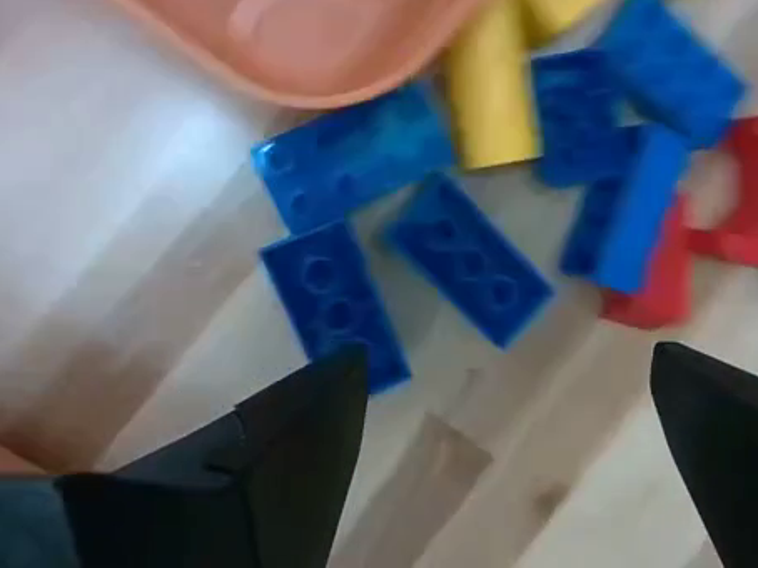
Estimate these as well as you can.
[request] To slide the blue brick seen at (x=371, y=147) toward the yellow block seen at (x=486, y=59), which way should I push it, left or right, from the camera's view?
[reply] Right.
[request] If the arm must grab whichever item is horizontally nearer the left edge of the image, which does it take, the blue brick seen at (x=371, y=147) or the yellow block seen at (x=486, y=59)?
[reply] The blue brick.
